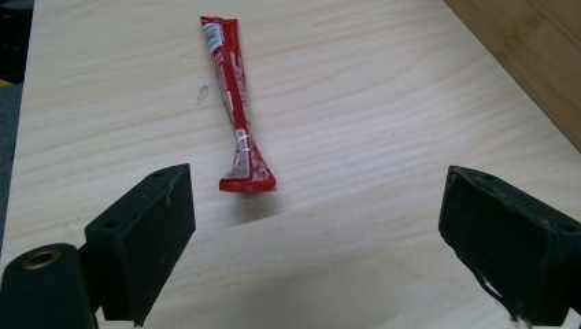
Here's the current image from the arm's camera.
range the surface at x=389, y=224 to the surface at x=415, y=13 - 17.2 cm
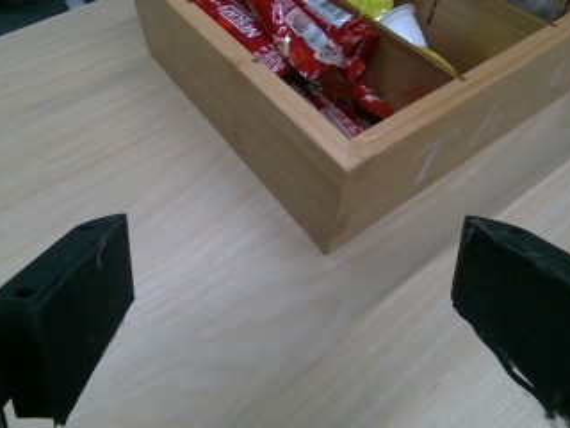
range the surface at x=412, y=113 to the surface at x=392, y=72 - 5.6 cm
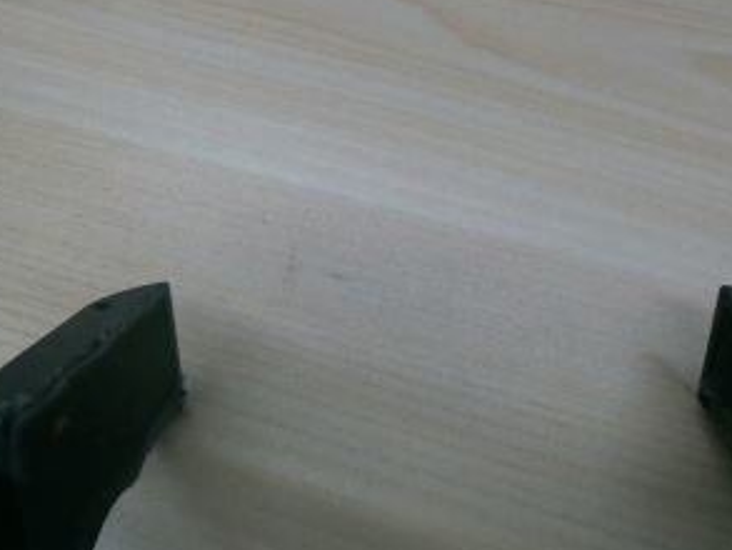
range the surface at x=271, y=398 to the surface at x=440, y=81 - 8.1 cm
